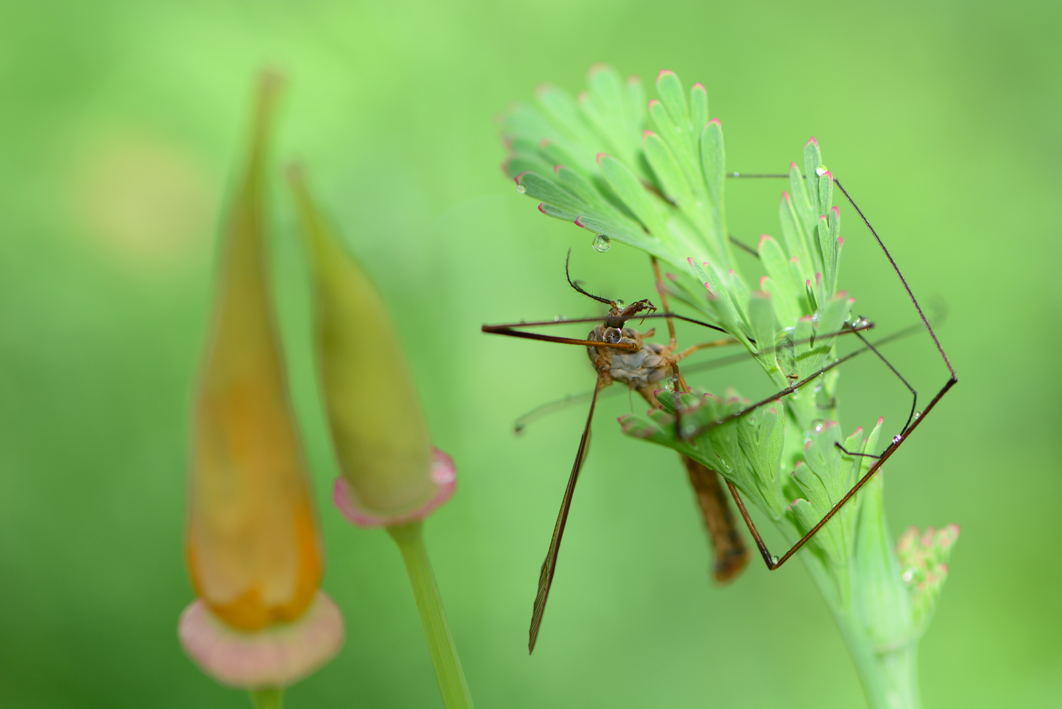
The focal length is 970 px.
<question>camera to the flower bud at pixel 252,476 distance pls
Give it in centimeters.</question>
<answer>5.7 cm</answer>
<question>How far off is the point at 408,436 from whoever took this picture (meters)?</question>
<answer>0.060 m</answer>
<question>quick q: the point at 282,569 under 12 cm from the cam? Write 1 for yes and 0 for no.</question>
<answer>1</answer>
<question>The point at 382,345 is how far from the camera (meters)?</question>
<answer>0.057 m</answer>
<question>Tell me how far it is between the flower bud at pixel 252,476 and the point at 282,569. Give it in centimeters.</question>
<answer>0.6 cm</answer>
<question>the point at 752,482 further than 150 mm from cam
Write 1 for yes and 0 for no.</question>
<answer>0</answer>
